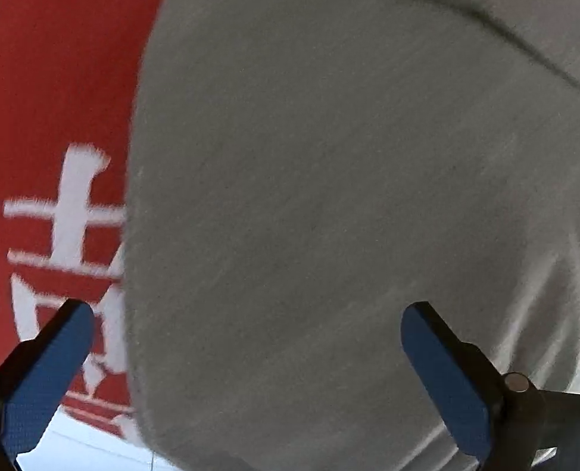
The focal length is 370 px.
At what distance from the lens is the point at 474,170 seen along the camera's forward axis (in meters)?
0.17

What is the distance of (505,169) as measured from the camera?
170 millimetres

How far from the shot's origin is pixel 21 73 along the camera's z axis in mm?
145

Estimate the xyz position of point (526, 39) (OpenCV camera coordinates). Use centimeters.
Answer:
(14.5, -10.7, 16.2)

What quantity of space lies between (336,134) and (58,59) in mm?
147

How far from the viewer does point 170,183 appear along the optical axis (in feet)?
0.51

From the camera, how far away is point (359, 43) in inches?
6.04

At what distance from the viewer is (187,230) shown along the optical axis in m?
0.16

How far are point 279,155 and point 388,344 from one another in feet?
0.35

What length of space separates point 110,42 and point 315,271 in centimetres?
14.8

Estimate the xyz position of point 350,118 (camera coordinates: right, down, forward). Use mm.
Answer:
(28, -51, 158)

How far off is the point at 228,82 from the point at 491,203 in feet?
0.47

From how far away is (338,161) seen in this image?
0.16 metres

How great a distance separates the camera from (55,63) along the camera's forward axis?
14.6 centimetres

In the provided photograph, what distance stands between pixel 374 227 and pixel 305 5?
0.357 feet

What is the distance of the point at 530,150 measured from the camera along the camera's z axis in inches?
6.78

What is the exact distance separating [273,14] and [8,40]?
152 mm

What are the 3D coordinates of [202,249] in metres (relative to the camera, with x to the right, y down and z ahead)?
(-0.038, 0.006, 0.159)
